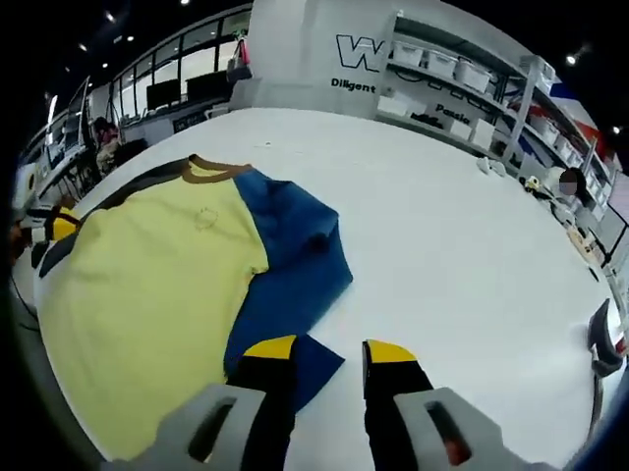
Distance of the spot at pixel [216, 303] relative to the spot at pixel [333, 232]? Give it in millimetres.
Looks like 123 mm.
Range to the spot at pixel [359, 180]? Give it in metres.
Its depth is about 0.326 m.
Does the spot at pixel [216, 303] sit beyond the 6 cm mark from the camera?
yes
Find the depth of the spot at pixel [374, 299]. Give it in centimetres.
The spot at pixel [374, 299] sits about 17.1 cm away.
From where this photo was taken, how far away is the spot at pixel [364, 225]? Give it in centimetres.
Roughly 24.2 cm.
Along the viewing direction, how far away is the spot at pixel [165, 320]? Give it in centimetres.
The spot at pixel [165, 320] sits about 12.4 cm away.
